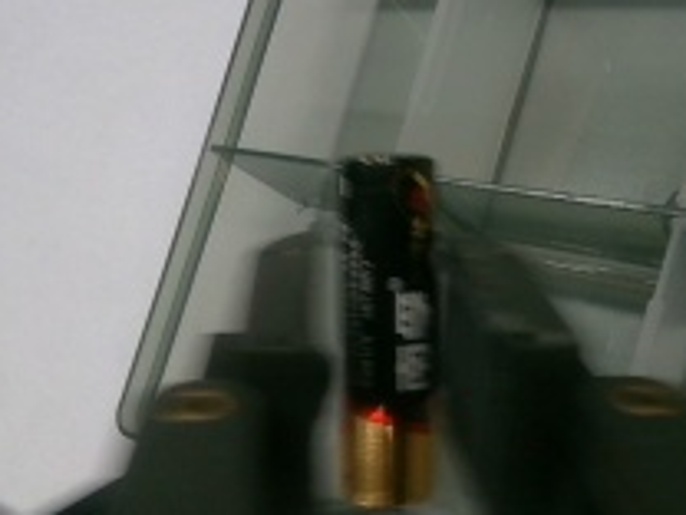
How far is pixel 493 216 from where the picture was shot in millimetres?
133

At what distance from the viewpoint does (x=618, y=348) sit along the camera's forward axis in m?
0.143

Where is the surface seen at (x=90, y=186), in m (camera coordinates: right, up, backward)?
(-0.085, 0.024, -0.241)

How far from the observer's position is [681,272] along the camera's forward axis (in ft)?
0.358

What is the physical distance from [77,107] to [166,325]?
0.446ft

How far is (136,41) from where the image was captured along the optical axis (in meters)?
0.249

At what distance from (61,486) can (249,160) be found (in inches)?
5.01

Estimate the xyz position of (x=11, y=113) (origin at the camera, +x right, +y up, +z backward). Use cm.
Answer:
(-12.9, 5.5, -27.8)

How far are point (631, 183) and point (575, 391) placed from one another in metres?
0.088

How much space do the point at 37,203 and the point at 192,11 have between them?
0.285ft

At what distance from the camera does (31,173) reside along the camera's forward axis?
26.1 centimetres

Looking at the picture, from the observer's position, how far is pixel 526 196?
0.384 ft

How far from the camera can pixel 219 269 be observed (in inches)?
6.47

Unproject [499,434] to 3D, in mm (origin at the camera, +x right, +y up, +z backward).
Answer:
(17, -19, -76)

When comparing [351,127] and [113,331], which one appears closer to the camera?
[351,127]

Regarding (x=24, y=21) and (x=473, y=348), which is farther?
(x=24, y=21)

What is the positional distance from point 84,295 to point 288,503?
17.2 centimetres

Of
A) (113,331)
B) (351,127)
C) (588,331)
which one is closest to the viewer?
(588,331)

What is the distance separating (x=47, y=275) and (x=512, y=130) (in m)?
0.161

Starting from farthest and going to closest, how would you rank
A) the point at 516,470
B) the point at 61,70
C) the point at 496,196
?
1. the point at 61,70
2. the point at 496,196
3. the point at 516,470

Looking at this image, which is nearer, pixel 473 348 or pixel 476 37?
pixel 473 348

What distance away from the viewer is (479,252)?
9.7cm

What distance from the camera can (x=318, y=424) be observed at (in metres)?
0.078
